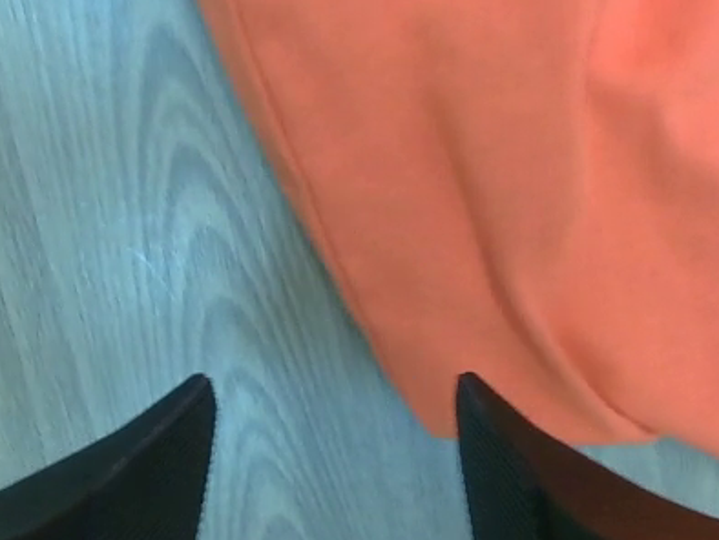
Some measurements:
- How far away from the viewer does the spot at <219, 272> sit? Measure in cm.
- 19.2 centimeters from the camera.
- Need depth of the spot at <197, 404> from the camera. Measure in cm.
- Approximately 13.2 centimeters.
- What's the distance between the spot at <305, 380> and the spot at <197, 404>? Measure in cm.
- I get 6.9 centimeters.
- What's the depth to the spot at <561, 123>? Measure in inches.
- About 7.3 inches from the camera.
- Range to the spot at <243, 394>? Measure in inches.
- It's about 7.8 inches away.
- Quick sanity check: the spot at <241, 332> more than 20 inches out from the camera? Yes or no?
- no
